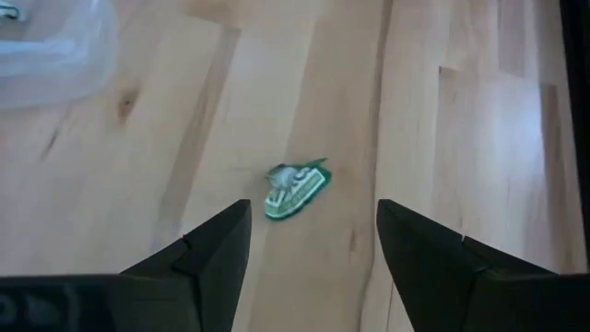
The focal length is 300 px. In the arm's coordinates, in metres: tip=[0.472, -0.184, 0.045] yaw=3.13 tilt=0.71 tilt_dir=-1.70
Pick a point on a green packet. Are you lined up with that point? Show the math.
Green packet: at (300, 181)
Where the gripper would land, going straight down: (303, 232)
Gap right in the picture ≈ -0.003 m
Gap up in the picture ≈ 0.024 m
Picture right, in the arm's axes = (cos(yaw), sin(yaw)) = (cos(3.13), sin(3.13)) = (-1.000, 0.012)
Picture up, in the arm's axes = (-sin(yaw), cos(yaw)) = (-0.012, -1.000)
Move = gap right × picture right + gap up × picture up = -0.003 × (-1.000, 0.012) + 0.024 × (-0.012, -1.000) = (0.003, -0.024) m
Goal = tip + move = (0.472, -0.184) + (0.003, -0.024) = (0.475, -0.208) m
Length of the move = √(0.003² + (-0.024)²) = 0.024 m
Lined up (within 0.02 m)? 0.024 ≥ 0.02, so no
